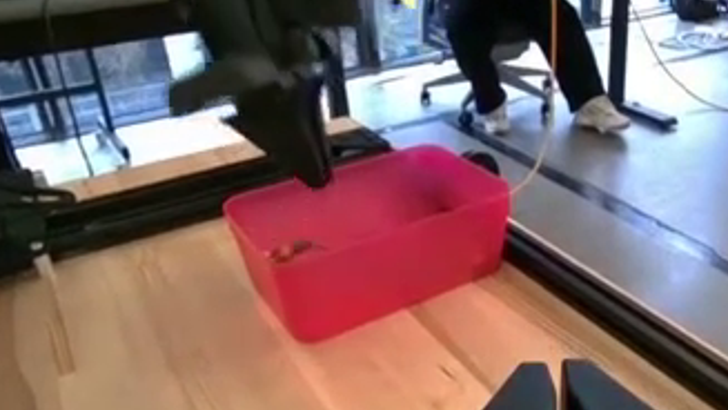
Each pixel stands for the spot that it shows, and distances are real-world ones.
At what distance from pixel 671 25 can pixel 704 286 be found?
2989 millimetres

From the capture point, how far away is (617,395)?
8.4 cm

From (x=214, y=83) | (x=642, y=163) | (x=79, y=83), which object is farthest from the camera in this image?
(x=79, y=83)

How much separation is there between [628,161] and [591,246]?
71.7cm

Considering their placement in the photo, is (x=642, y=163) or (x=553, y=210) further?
(x=642, y=163)

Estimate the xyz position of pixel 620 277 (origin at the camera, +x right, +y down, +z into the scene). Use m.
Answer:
(0.757, 0.211, 2.035)

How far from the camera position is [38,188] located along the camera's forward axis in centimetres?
69.9

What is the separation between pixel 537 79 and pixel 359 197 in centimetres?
301.1

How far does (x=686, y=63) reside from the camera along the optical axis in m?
3.797

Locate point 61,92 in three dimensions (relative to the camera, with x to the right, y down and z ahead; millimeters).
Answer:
(-1279, -473, 3408)

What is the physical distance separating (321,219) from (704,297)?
165.0 centimetres

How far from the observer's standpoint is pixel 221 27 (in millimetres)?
474

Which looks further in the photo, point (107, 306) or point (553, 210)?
point (553, 210)

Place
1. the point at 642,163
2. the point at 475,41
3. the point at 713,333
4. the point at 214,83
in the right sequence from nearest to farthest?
the point at 214,83
the point at 713,333
the point at 642,163
the point at 475,41

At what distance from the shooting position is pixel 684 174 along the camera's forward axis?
2.601m

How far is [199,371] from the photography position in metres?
0.482

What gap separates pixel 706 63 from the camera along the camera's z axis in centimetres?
376.7

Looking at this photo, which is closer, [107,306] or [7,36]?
[107,306]

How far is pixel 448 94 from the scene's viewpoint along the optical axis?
3.627 m

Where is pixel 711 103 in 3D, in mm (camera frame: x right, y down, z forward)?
(1629, -484, 3216)

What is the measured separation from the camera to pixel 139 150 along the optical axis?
3269 mm

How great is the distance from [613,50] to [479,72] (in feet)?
2.193

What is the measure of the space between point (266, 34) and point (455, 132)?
2.811m
